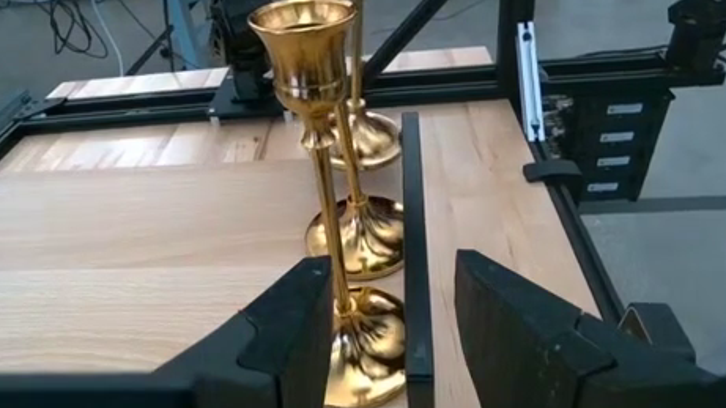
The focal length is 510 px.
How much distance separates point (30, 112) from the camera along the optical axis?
2.559 ft

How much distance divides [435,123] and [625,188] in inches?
13.28

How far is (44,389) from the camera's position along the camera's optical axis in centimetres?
3.5

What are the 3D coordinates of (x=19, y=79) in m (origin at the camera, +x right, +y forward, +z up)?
(-2.110, 3.033, 0.765)

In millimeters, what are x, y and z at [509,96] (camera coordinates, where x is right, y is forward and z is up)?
(200, 700, 147)

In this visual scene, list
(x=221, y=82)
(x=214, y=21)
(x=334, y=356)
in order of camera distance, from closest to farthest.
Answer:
(x=334, y=356) → (x=214, y=21) → (x=221, y=82)

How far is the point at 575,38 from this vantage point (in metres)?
2.85

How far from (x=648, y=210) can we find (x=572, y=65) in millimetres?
1207

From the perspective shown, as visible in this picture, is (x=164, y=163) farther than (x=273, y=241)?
Yes

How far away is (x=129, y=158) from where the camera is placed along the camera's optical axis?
677 mm

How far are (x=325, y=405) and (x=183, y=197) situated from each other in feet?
0.63

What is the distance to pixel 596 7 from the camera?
320.6 centimetres

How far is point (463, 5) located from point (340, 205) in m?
3.30

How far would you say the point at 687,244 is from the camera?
1586 mm

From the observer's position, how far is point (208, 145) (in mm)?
681

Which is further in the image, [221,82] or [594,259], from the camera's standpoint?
[221,82]

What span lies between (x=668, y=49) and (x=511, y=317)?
0.78 meters

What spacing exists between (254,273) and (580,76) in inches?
23.23

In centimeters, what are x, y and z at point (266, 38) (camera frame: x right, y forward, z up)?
(-2.8, 14.8, 4.9)

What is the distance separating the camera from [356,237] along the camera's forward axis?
0.28 m

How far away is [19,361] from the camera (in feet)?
0.84

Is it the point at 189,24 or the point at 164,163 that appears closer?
the point at 164,163

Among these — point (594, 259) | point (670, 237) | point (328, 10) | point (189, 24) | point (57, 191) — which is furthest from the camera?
point (189, 24)
